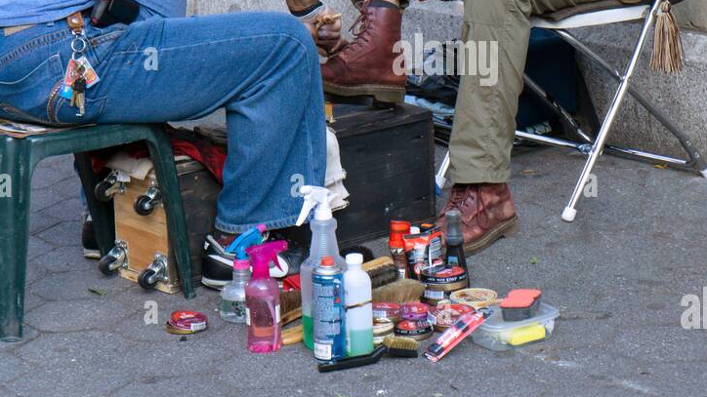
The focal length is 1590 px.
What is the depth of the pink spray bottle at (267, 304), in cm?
396.7
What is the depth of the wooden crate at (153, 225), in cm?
436.3
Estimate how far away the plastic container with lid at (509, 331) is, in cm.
396.1
